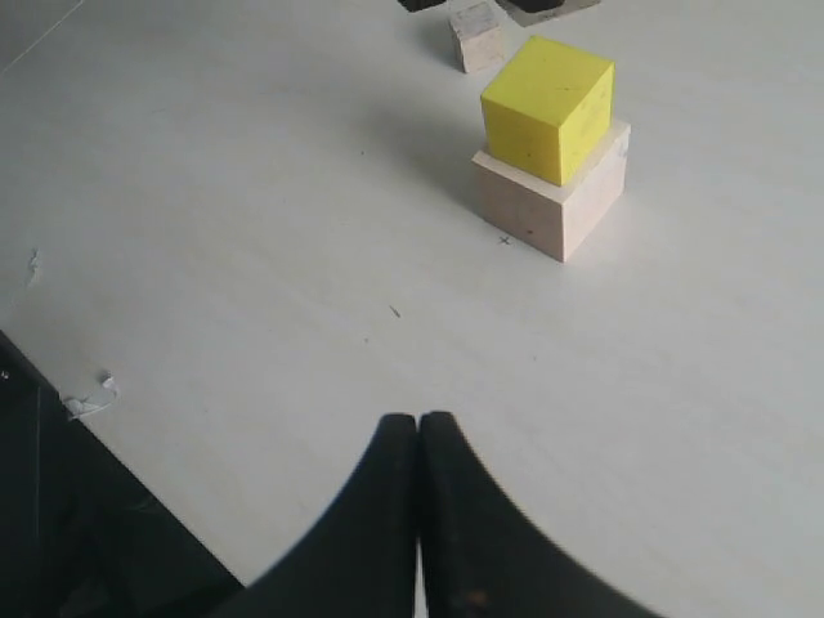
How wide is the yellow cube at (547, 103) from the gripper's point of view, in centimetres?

8.6

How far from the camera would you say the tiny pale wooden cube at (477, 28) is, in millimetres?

588

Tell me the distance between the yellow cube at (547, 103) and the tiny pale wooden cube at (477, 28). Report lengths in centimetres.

23.4

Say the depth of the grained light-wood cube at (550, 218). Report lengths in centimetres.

45.2

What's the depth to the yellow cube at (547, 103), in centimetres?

39.1

